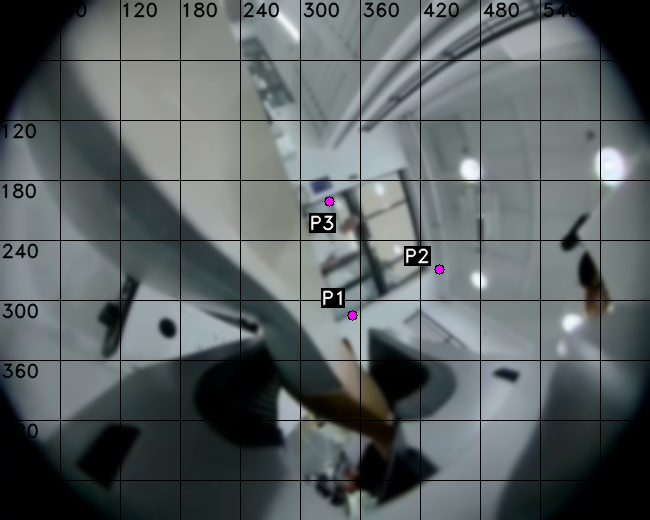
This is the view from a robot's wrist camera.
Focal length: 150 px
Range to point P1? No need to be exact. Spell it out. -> four hundred fifty-eight centimetres
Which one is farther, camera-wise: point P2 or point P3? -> point P2
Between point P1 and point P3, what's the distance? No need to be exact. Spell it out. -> three hundred thirty-nine centimetres
